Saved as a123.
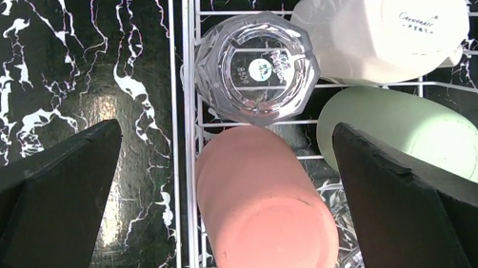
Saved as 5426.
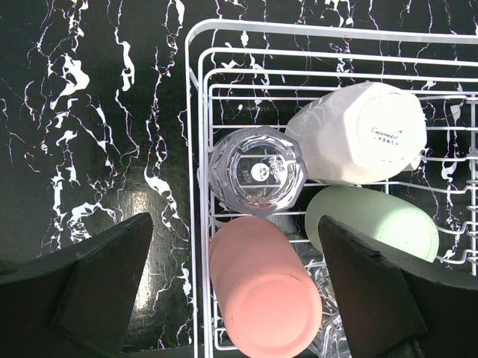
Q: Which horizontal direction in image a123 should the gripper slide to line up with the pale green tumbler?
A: Right
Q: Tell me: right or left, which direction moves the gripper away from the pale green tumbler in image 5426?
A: Left
